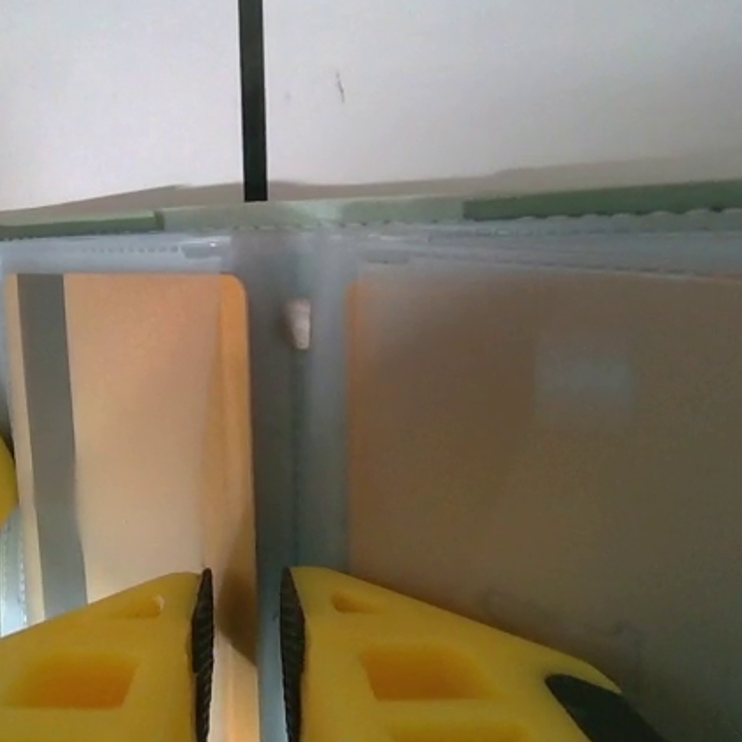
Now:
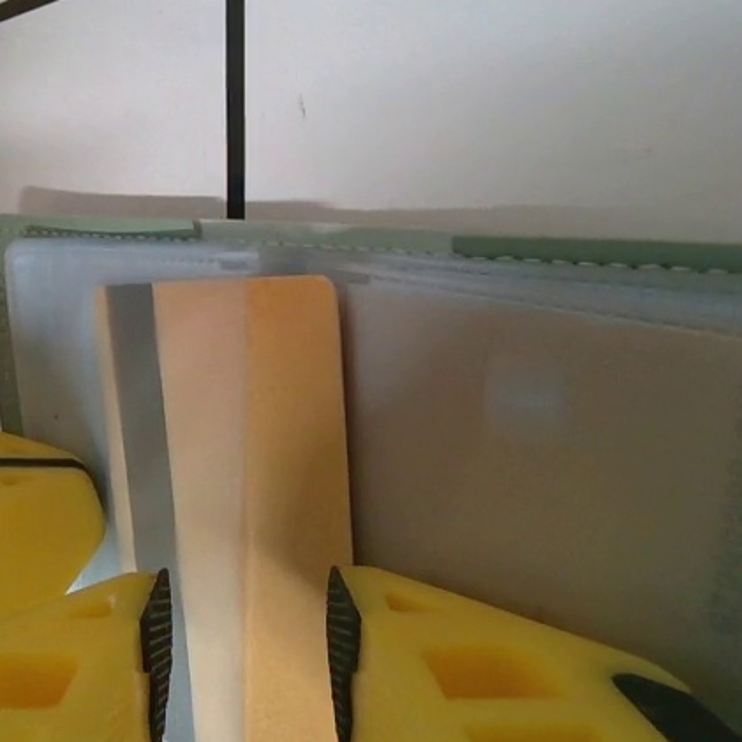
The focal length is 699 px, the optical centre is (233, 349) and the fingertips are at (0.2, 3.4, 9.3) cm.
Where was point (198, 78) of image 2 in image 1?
[203, 55]
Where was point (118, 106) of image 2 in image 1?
[103, 91]
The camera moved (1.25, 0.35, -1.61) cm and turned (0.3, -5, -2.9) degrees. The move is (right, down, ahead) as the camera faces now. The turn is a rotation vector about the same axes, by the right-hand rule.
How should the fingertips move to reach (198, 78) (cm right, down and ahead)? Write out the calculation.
In image 1: (203, 55)
Lens distortion: small
With the camera's turn undone = (203, 55) rotated by (-0.3, 5, 2.9) degrees = (279, 59)
Disparity in x = 279 - 198 = 81 px
Pixels from centre = 279 - 233 = 46 px
Depth = (focal length × move right - pixels from centre × move ahead) / disparity = (699 × 1.25 - 46 × (-1.61)) / 81 = (873.75 - (-74.06)) / 81 = 947.81 / 81 = 11.7 cm
Right of the camera = (x - centre x) × depth / focal length = (198 - 233) × 11.7 / 699 = -0.6 cm
Down from the camera = (y - centre y) × depth / focal length = (78 - 349) × 11.7 / 699 = -4.5 cm
Offset = (right, down, depth) - fingertips = (-0.6, -4.5, 11.7) - (0.2, 3.4, 9.3) = (-0.8, -7.9, 2.4) cm
If I closed now, would that point be between the fingertips? no
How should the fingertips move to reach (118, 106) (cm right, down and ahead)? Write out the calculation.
In image 1: (103, 91)
Lens distortion: small
With the camera's turn undone = (103, 91) rotated by (-0.3, 5, 2.9) degrees = (178, 93)
Disparity in x = 178 - 118 = 60 px
Pixels from centre = 178 - 233 = -55 px
Depth = (focal length × move right - pixels from centre × move ahead) / disparity = (699 × 1.25 - (-55) × (-1.61)) / 60 = (873.75 - 88.55) / 60 = 785.2 / 60 = 13.1 cm
Right of the camera = (x - centre x) × depth / focal length = (118 - 233) × 13.1 / 699 = -2.2 cm
Down from the camera = (y - centre y) × depth / focal length = (106 - 349) × 13.1 / 699 = -4.6 cm
Offset = (right, down, depth) - fingertips = (-2.2, -4.6, 13.1) - (0.2, 3.4, 9.3) = (-2.4, -8.0, 3.8) cm
If I closed now, would that point be between the fingertips? no
